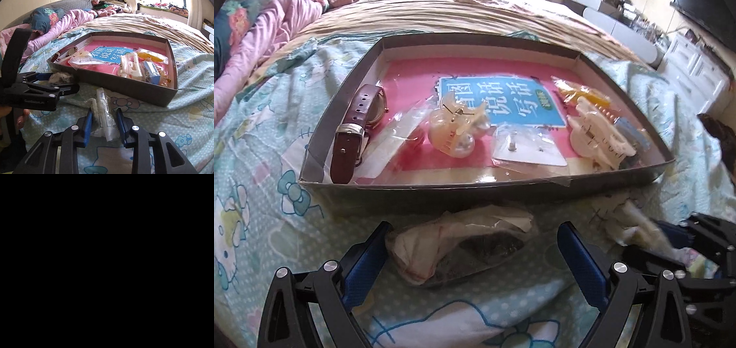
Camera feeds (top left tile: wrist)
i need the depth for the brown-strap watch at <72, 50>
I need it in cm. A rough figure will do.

Approx. 26 cm.

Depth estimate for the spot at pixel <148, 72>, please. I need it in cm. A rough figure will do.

Approx. 13 cm.

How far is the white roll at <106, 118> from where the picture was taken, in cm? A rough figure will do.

Approx. 10 cm.

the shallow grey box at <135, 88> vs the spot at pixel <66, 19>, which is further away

The spot at pixel <66, 19>.

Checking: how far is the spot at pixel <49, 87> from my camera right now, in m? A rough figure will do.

Approx. 0.11 m.

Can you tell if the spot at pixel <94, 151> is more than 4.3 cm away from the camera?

Yep.

